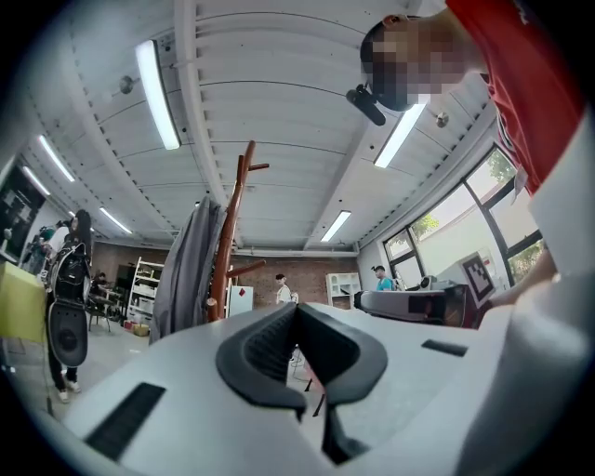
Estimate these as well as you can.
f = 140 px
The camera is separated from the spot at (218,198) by 207.5 centimetres.
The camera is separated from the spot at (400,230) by 305.3 centimetres.
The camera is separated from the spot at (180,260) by 26.0 centimetres.
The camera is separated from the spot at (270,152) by 161.2 centimetres.
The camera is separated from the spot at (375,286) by 345.4 centimetres.
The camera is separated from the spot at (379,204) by 267.7 centimetres.
